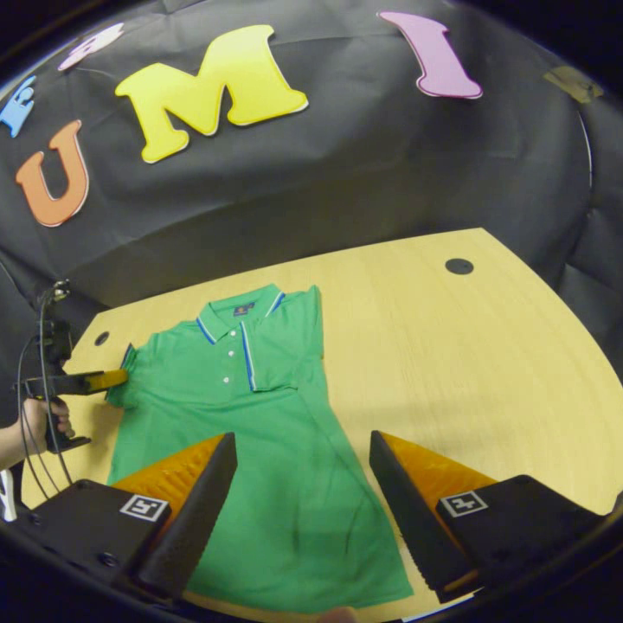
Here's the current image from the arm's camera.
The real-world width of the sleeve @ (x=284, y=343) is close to 13 centimeters.
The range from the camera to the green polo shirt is 40 centimeters.
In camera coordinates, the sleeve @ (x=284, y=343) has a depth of 42 centimeters.
